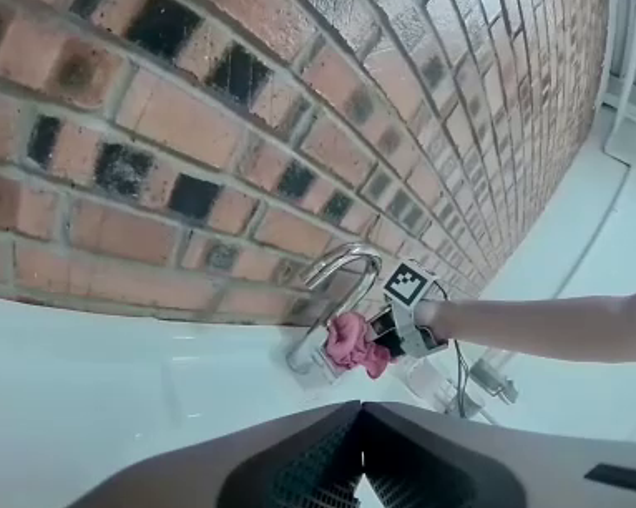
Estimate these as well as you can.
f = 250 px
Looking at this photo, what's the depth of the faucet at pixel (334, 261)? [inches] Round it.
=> About 11 in
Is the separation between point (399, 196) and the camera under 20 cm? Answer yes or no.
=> No
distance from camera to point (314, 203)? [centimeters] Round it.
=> About 33 cm
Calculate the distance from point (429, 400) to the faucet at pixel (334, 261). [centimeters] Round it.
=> About 54 cm
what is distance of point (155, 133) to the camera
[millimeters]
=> About 198 mm
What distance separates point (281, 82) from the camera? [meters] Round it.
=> About 0.23 m
